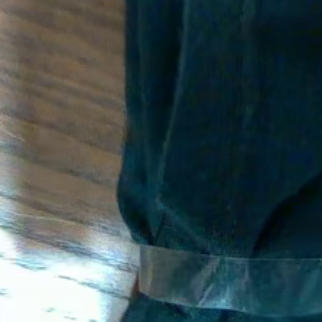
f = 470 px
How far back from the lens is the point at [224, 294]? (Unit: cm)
11.2 centimeters
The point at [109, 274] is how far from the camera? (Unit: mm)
142 millimeters
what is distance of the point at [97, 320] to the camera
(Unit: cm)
14.4 centimeters
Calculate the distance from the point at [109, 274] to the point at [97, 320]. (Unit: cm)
1.4 centimeters
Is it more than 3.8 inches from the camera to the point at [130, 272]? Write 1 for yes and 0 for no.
1
